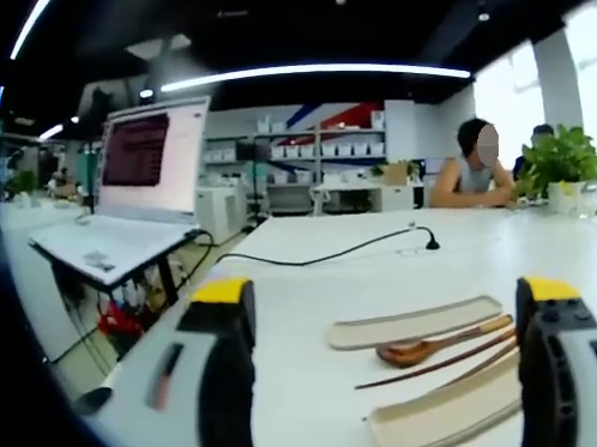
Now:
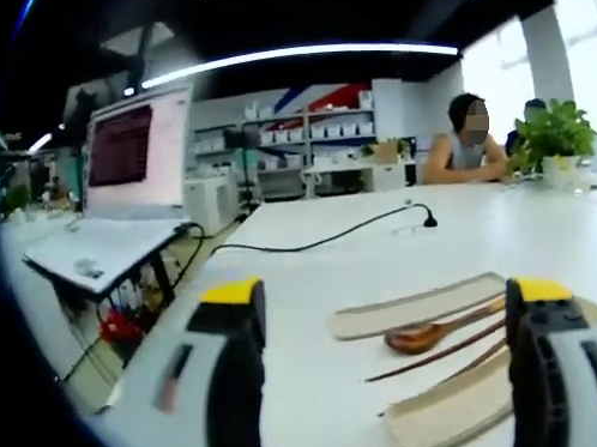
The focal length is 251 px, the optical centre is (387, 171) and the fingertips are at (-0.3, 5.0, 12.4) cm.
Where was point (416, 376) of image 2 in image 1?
[404, 386]
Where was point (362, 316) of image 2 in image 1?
[358, 329]
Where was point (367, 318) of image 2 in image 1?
[363, 330]
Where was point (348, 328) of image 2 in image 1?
[343, 339]
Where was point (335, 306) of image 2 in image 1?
[333, 318]
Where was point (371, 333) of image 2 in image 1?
[365, 345]
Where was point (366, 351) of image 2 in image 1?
[358, 361]
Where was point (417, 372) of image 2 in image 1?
[405, 383]
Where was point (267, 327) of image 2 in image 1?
[258, 328]
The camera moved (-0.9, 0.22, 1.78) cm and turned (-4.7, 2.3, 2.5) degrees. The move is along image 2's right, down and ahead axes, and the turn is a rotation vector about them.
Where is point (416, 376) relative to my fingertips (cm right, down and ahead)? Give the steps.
Same point in image 1: (404, 386)
Lens distortion: too large to triangulate
Estimated depth: about 17.2 cm
Right of the camera: about 2.7 cm
Down from the camera: about 18.8 cm
From the fingertips = (right, down, depth) - fingertips = (2.7, 18.8, 17.2) - (-0.3, 5.0, 12.4) = (3.0, 13.8, 4.8) cm
Between the fingers? no
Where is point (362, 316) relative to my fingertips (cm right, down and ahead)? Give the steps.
Same point in image 1: (358, 329)
Lens distortion: too large to triangulate
Estimated depth: about 27.6 cm
Right of the camera: about -3.1 cm
Down from the camera: about 18.2 cm
From the fingertips = (right, down, depth) - fingertips = (-3.1, 18.2, 27.6) - (-0.3, 5.0, 12.4) = (-2.8, 13.2, 15.2) cm
Between the fingers? no
